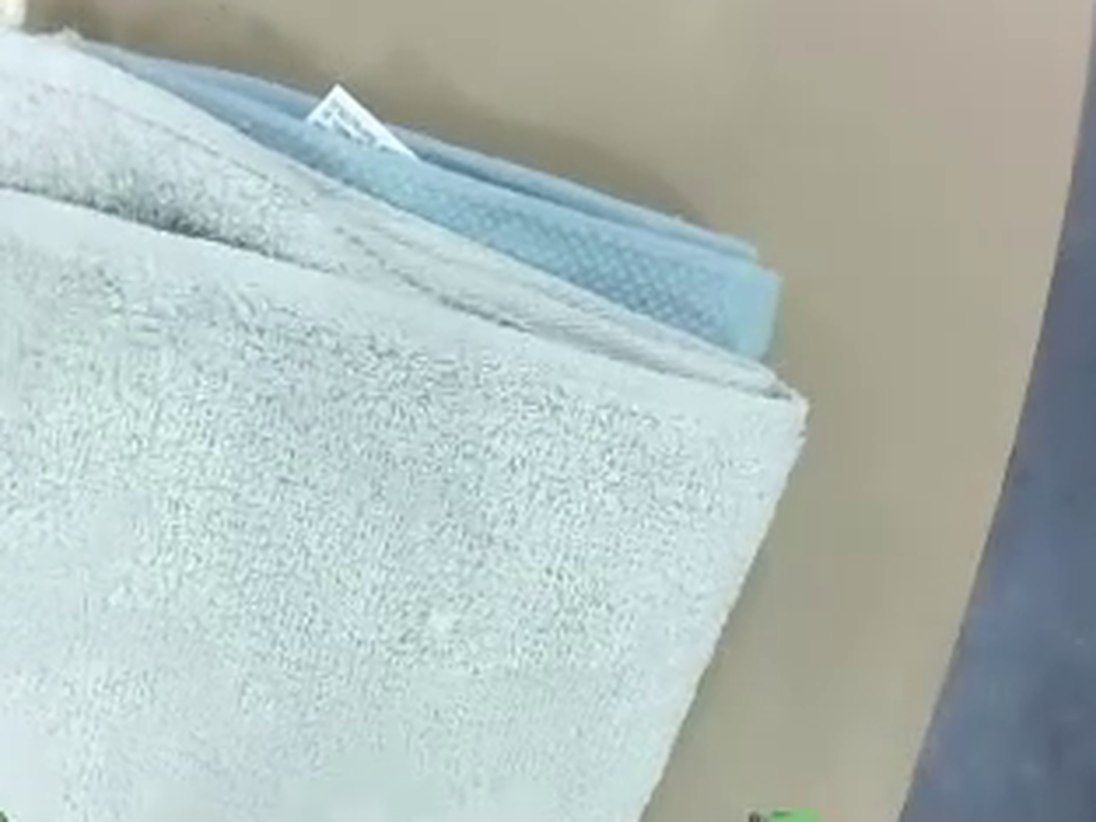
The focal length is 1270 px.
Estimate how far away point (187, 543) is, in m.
0.22
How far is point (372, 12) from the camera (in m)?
0.24
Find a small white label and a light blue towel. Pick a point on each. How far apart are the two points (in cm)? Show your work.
Small white label: at (341, 113), depth ≈ 22.0 cm
Light blue towel: at (691, 278), depth ≈ 22.2 cm
Offset in the image plane ≈ 6.9 cm
Depth offset = 22.2 − 22.0 = 0.2 cm
Total distance = √(offset in the image plane² + depth offset²) = √(6.9² + 0.2²) = 6.9 cm
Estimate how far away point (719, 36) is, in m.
0.24
